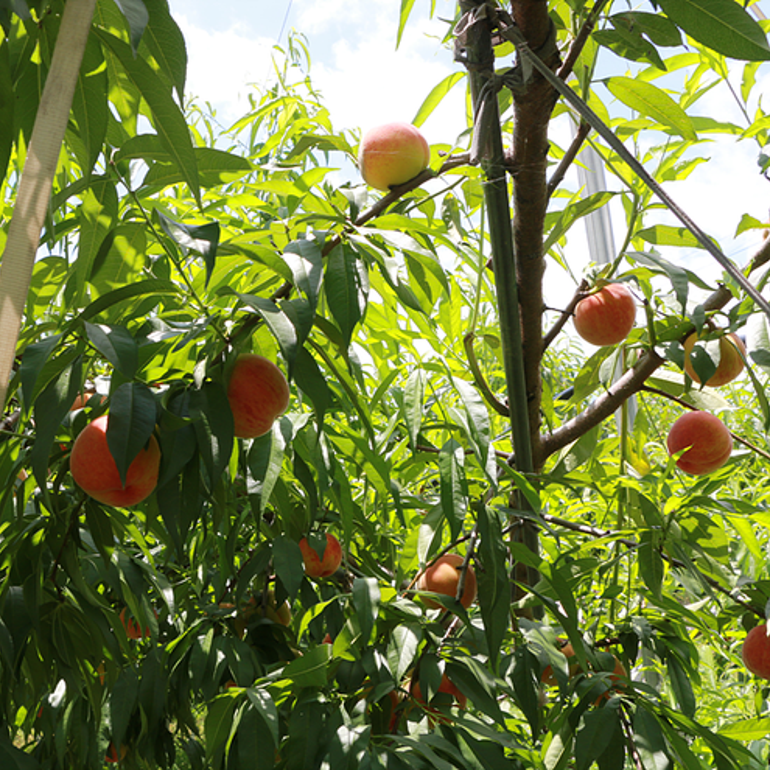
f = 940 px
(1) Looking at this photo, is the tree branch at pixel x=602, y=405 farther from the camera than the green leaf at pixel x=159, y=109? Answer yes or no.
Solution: yes
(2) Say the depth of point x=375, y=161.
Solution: 102.7 centimeters
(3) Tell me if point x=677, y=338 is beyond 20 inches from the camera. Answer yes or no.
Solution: yes
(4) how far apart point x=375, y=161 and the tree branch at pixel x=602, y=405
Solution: 41.5 centimeters
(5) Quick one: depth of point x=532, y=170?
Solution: 94.7 centimeters
